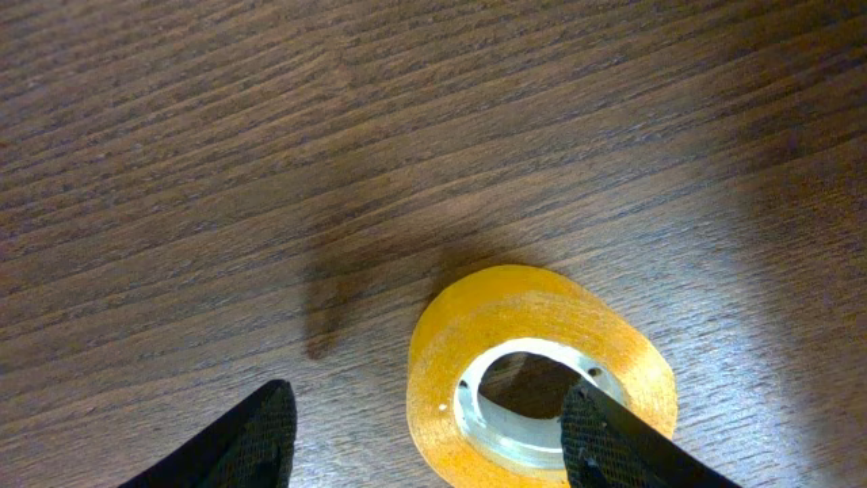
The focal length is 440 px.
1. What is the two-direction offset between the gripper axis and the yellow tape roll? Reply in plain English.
You'd go 16 millimetres to the right and 25 millimetres up.
